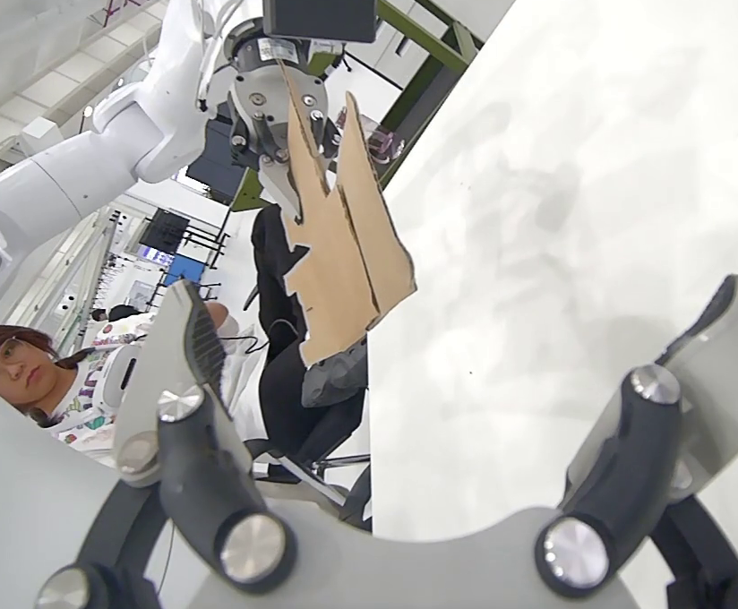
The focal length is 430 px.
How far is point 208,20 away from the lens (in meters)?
0.350

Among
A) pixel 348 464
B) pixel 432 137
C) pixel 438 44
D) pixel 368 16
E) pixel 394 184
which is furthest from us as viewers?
pixel 348 464

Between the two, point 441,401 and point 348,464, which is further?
point 348,464

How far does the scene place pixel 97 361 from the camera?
105.5 cm

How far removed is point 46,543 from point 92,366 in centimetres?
71.7

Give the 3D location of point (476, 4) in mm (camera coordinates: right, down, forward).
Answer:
(353, -1030, 1288)

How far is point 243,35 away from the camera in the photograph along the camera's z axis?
32.4 centimetres

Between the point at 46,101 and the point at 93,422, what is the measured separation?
5.862 m

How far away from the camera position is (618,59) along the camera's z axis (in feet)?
1.011

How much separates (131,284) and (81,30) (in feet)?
11.449

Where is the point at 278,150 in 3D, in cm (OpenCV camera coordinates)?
(-6.8, -11.6, 31.7)

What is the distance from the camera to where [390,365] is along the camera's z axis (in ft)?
1.754

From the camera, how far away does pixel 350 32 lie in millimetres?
248

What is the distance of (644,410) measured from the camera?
70 mm

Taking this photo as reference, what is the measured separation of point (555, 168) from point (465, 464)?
27.1 centimetres

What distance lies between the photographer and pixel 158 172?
0.538m

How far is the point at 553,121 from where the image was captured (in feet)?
1.195

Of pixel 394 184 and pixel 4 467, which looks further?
pixel 394 184

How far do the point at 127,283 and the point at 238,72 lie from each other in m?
5.530

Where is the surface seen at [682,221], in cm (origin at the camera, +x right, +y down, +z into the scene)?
(19.5, -5.0, 23.2)

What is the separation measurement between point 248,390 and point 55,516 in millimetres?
558

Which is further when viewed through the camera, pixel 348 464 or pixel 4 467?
pixel 348 464

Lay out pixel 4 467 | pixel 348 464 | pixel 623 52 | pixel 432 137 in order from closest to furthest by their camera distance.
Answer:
pixel 623 52 < pixel 4 467 < pixel 432 137 < pixel 348 464
